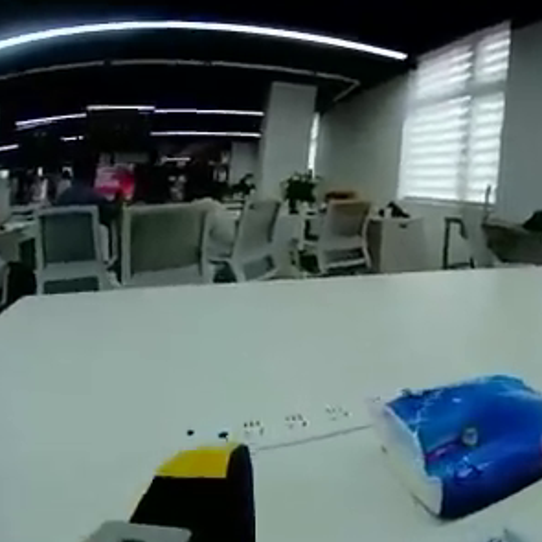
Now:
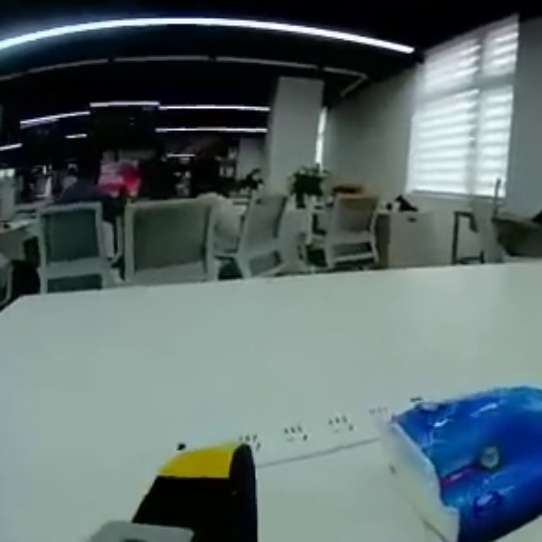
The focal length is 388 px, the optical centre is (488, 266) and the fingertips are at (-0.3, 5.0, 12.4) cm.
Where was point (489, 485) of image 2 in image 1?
[469, 461]
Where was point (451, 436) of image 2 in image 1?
[435, 415]
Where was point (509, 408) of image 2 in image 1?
[486, 394]
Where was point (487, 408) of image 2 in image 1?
[468, 394]
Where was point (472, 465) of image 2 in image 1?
[454, 442]
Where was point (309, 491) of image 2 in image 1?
[307, 471]
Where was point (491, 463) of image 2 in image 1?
[471, 442]
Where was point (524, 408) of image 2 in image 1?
[499, 394]
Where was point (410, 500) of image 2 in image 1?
[399, 476]
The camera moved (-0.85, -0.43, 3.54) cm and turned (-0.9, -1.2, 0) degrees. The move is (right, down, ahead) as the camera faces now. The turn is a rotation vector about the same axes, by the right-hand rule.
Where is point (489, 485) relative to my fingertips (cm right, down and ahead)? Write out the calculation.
Same point in image 1: (469, 461)
Lens distortion: too large to triangulate
Estimated depth ≈ 20.9 cm
Right of the camera ≈ 0.1 cm
Down from the camera ≈ 13.3 cm
From the fingertips = (right, down, depth) - fingertips = (0.1, 13.3, 20.9) - (-0.3, 5.0, 12.4) = (0.4, 8.3, 8.5) cm
Between the fingers? no
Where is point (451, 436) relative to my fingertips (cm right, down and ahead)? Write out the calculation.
Same point in image 1: (435, 415)
Lens distortion: too large to triangulate
Estimated depth ≈ 22.8 cm
Right of the camera ≈ -2.4 cm
Down from the camera ≈ 10.7 cm
From the fingertips = (right, down, depth) - fingertips = (-2.4, 10.7, 22.8) - (-0.3, 5.0, 12.4) = (-2.1, 5.7, 10.4) cm
Between the fingers? no
